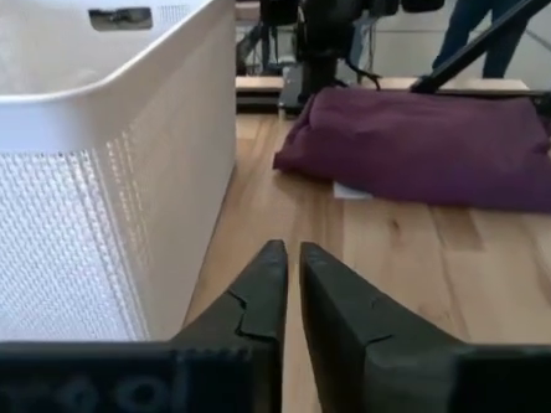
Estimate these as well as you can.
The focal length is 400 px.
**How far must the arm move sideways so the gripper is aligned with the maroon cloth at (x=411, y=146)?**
6.3 inches right

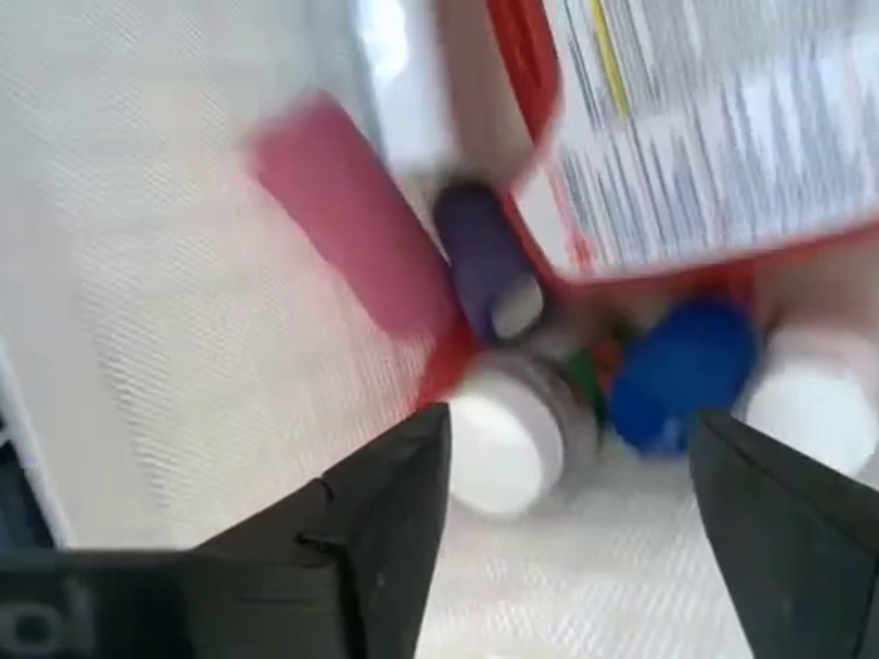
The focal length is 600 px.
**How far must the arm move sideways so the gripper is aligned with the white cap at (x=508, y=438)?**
0.7 inches left

